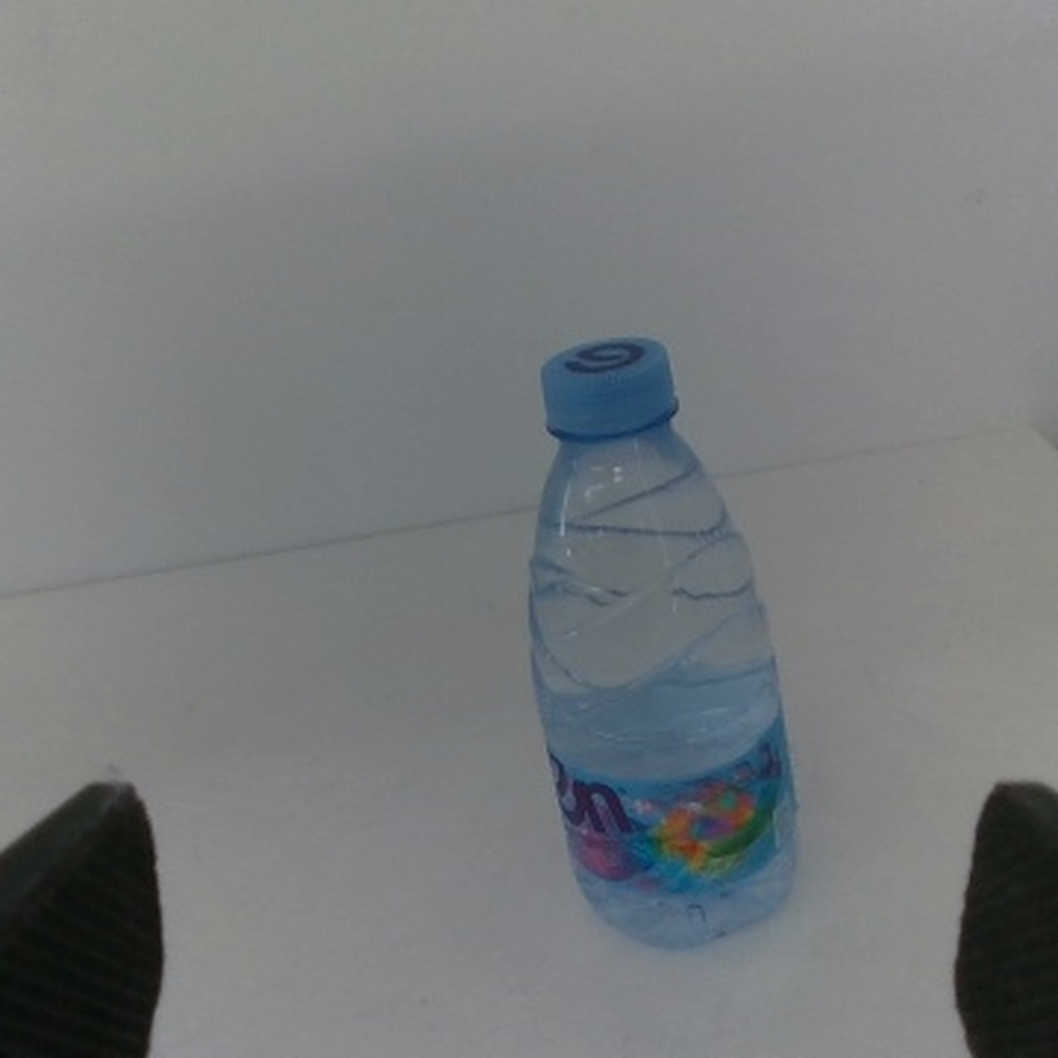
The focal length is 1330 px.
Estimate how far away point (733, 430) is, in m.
0.647
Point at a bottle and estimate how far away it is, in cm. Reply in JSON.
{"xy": [650, 645], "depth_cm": 33.3}
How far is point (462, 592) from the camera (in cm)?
59.6
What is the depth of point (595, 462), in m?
0.319
